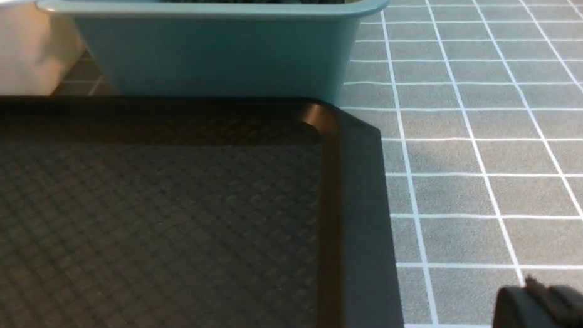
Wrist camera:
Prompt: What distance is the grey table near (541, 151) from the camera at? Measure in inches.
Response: approximately 15.4 inches

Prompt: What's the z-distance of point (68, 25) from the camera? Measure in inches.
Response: approximately 17.7 inches

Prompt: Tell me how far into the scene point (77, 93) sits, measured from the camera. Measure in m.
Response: approximately 0.459 metres

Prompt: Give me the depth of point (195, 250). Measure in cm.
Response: approximately 32.4 centimetres

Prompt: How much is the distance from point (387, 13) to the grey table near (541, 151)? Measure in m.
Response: approximately 0.244 metres

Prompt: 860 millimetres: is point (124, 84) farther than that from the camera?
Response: nope

